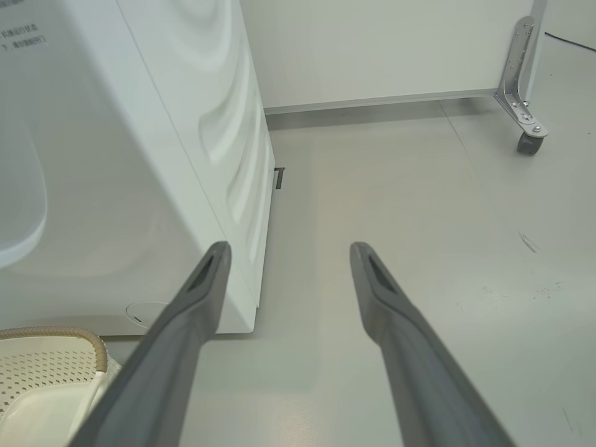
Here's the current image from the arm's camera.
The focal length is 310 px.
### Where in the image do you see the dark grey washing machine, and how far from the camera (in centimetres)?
I can't find the dark grey washing machine in this picture.

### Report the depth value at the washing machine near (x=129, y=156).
20.8 cm.

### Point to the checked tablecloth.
The camera can't see the checked tablecloth from here.

